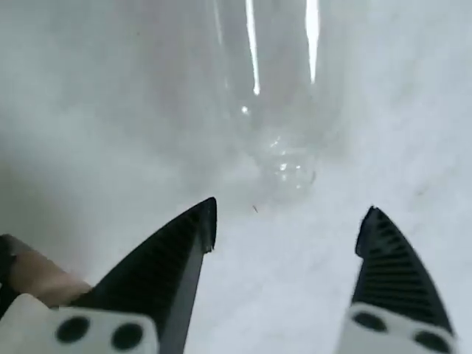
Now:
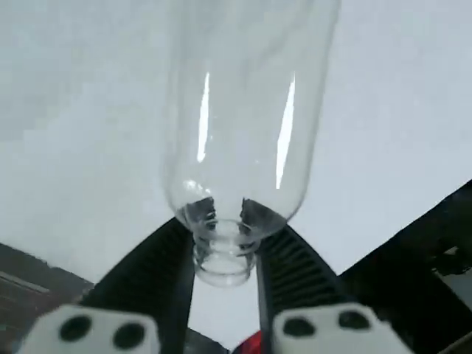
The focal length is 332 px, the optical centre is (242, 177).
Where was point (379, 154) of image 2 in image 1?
out of view
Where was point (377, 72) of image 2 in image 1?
out of view
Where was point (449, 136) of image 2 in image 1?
out of view
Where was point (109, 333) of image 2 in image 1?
on the gripper
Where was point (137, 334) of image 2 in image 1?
on the gripper
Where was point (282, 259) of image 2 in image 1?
on the gripper
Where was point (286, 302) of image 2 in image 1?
on the gripper
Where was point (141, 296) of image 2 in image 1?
on the gripper
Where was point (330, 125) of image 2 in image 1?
out of view
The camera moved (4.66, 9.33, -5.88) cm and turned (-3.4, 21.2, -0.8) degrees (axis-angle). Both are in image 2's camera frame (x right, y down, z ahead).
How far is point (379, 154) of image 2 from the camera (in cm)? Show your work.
Same point in image 1: out of view, so can't triangulate
Depth ≈ 36.1 cm
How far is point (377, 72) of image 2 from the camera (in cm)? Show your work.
Same point in image 1: out of view, so can't triangulate
Depth ≈ 31.0 cm
